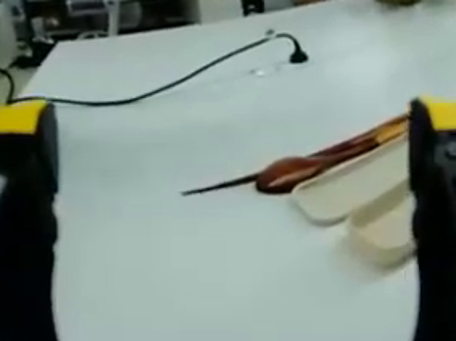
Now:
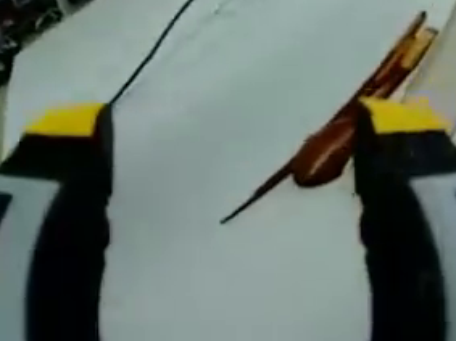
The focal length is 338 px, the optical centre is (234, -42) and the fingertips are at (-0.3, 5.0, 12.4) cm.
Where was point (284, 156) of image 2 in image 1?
[256, 170]
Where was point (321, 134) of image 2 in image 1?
[291, 161]
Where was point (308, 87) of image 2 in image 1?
[297, 135]
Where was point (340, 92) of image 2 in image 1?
[320, 144]
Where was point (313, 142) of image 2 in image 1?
[283, 163]
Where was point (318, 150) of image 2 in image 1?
[283, 172]
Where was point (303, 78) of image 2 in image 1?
[297, 128]
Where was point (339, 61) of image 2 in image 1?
[327, 125]
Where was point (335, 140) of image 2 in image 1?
[300, 170]
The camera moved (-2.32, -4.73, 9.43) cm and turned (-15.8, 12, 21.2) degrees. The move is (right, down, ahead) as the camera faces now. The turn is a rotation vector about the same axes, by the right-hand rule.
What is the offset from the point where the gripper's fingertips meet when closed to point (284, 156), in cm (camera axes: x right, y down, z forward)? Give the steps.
In image 1: (256, 170)
Lens distortion: significant, but it mostly cancels in the depth
With the camera's turn undone = (256, 170) rotated by (15.8, -12, -21.2) degrees = (238, 50)
Parallax in y = 50 − 156 = -106 px
Pixels from centre = 50 − (-42) = 92 px
Depth = (focal length × move down − pixels from centre × move ahead) / parallax = (338 × (-4.73) − 92 × 9.43) / (-106) = (-1598.74 − 867.56) / (-106) = -2466.3 / (-106) = 23.3 cm
Right of the camera ≈ 4.0 cm
Down from the camera ≈ 15.7 cm
Offset = (right, down, depth) − fingertips = (4.0, 15.7, 23.3) − (-0.3, 5.0, 12.4) = (4.3, 10.7, 10.9) cm
Between the fingers? no
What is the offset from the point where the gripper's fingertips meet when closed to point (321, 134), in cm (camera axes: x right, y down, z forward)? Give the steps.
In image 1: (291, 161)
Lens distortion: significant, but it mostly cancels in the depth
With the camera's turn undone = (291, 161) rotated by (15.8, -12, -21.2) degrees = (263, 31)
Parallax in y = 31 − 134 = -103 px
Pixels from centre = 31 − (-42) = 73 px
Depth = (focal length × move down − pixels from centre × move ahead) / parallax = (338 × (-4.73) − 73 × 9.43) / (-103) = (-1598.74 − 688.39) / (-103) = -2287.13 / (-103) = 22.2 cm
Right of the camera ≈ 6.5 cm
Down from the camera ≈ 13.1 cm
Offset = (right, down, depth) − fingertips = (6.5, 13.1, 22.2) − (-0.3, 5.0, 12.4) = (6.8, 8.1, 9.8) cm
Between the fingers? no
